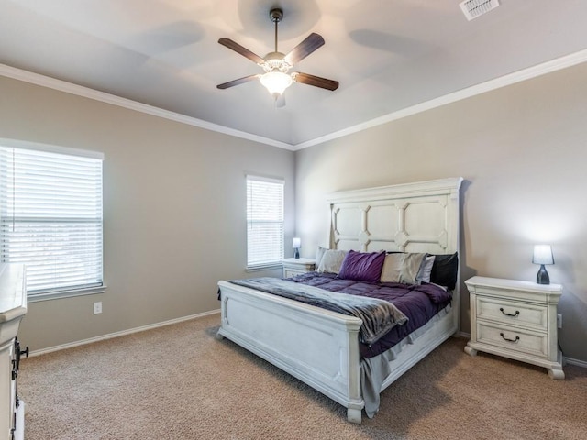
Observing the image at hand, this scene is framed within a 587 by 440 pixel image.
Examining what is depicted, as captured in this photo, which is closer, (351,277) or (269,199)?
(351,277)

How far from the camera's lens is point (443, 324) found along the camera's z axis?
312cm

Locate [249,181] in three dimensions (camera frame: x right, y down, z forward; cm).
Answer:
(-75, -64, 484)

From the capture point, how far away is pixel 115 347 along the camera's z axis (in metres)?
3.13

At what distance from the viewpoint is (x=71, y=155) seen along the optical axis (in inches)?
125

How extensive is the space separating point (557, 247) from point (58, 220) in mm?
5131

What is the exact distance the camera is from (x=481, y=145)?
3318 mm

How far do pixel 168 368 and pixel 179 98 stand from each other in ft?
10.4

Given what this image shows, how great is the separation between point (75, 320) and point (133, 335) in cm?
63

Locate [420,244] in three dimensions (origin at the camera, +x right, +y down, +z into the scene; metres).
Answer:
(1.62, 0.31, 3.68)

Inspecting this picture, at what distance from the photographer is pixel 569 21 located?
2.51 m

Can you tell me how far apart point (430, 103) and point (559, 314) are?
2.70 meters

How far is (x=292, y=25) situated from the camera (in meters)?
2.62

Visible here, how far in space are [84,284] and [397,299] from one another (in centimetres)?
337

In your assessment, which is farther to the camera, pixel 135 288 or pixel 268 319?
pixel 135 288

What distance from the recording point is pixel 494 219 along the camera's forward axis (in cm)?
323

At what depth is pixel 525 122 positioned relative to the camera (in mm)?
3025

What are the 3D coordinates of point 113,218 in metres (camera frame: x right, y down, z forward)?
(-2.15, -0.02, 3.44)

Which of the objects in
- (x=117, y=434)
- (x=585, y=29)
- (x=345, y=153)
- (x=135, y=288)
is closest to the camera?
(x=117, y=434)

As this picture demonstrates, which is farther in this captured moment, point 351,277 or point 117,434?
point 351,277

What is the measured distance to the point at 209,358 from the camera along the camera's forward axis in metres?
2.86

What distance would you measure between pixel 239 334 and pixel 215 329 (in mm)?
764

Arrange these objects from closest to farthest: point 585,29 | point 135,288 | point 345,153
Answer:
point 585,29, point 135,288, point 345,153
